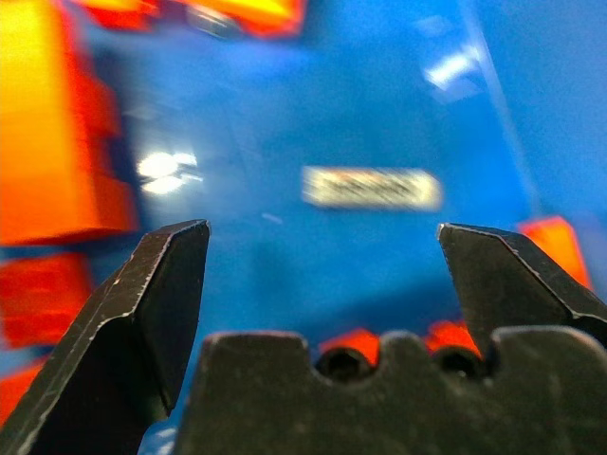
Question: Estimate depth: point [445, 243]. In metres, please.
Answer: Around 0.105 m.

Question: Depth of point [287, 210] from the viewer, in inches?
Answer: Looks like 5.2 in.

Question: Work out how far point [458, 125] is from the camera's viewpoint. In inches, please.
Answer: About 5.5 in.

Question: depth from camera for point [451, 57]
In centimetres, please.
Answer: Maybe 14.2 cm.

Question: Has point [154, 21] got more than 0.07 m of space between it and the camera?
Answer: Yes.

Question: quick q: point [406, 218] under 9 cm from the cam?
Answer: No.

